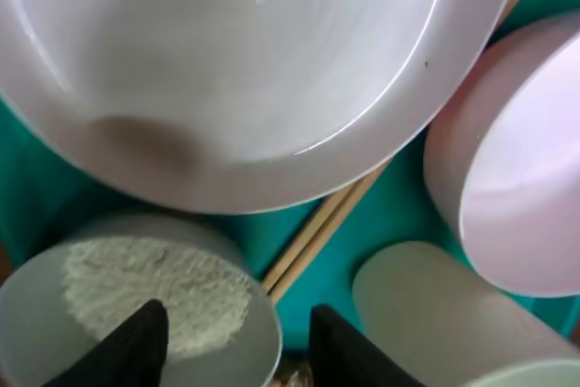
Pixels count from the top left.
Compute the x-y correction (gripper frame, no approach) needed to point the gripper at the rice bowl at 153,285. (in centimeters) 4.6 centimeters left, 5.6 centimeters down
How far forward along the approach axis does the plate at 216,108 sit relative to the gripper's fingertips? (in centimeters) approximately 8.1 centimeters
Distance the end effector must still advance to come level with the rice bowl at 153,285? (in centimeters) approximately 7.8 centimeters
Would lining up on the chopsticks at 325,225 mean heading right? yes
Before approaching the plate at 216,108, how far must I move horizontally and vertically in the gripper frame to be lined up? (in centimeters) 0.9 centimeters left, 3.9 centimeters up
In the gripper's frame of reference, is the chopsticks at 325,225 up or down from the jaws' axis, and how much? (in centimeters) 2.4 centimeters down
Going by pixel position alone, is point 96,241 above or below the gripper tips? above
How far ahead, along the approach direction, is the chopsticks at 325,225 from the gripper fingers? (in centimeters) approximately 8.8 centimeters
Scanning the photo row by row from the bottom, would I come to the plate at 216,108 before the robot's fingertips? no
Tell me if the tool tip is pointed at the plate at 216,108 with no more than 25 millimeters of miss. no
